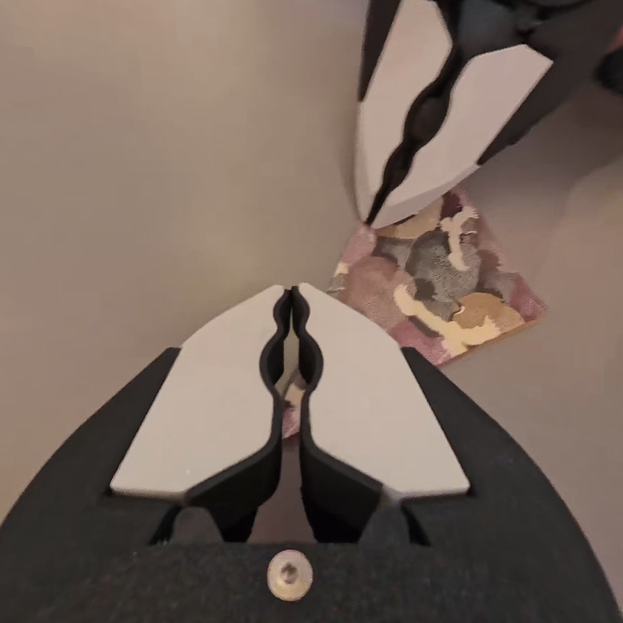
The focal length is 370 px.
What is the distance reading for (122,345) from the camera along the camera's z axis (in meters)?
0.183

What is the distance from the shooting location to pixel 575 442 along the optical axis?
178mm

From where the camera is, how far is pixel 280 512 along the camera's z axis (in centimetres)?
16.5

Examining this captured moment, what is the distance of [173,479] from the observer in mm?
63

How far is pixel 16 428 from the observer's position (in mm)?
170

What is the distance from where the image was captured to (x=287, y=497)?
0.167 m

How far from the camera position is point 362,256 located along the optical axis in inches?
7.92

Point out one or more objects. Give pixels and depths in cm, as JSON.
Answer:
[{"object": "patterned paper", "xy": [442, 295], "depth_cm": 19.7}, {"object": "grey table", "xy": [92, 161], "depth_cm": 21.3}]

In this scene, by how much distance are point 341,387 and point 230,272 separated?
129mm

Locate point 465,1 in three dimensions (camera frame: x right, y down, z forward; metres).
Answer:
(0.063, -0.129, 0.160)

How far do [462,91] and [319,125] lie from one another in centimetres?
9.1

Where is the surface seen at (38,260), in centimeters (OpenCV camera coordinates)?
(-14.8, -2.7, 19.4)

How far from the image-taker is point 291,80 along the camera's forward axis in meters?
0.233

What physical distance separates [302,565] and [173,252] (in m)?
0.178

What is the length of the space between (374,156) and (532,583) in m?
0.170
